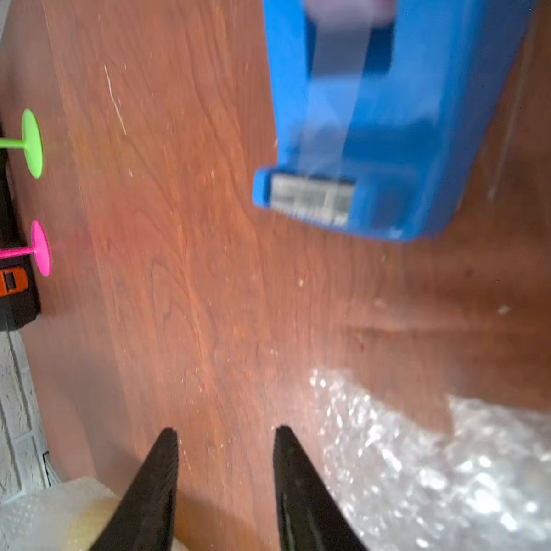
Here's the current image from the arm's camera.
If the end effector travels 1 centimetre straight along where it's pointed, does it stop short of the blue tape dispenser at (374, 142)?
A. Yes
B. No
A

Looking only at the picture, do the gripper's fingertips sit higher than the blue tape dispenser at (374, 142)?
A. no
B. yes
A

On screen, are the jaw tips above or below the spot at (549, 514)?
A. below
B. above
B

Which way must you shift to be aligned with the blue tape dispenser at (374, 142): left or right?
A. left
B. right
B

